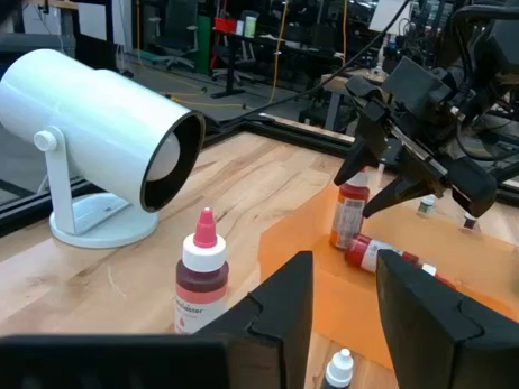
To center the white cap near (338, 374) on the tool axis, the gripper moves 0.5 centimeters right and 13.2 centimeters down.
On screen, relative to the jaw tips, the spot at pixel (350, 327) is lower.
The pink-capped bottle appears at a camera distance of 23.5 centimeters.
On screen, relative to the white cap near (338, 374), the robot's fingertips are higher.
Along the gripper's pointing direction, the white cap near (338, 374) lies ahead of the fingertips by 9.1 centimeters.
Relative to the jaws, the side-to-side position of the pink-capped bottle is 8.4 centimeters left.
